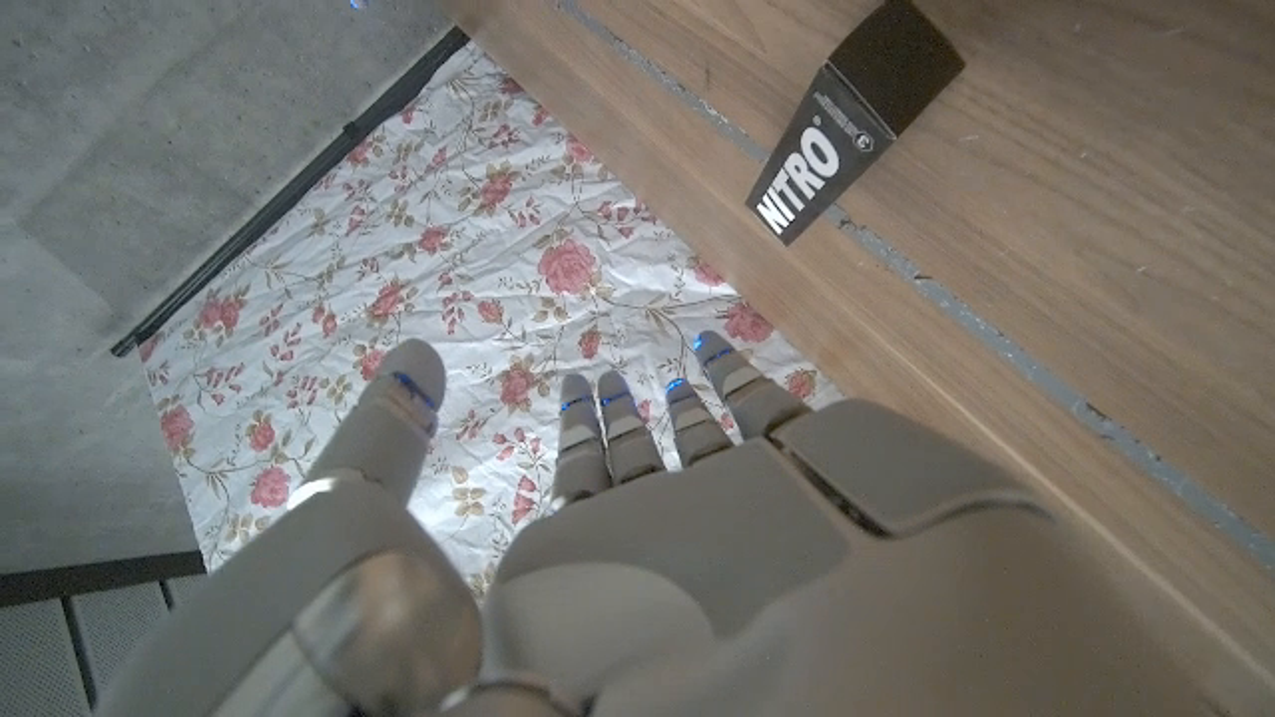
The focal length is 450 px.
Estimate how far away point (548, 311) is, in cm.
65.3
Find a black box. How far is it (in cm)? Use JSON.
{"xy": [891, 66], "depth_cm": 18.0}
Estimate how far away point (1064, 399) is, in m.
0.259
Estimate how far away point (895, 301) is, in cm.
32.6
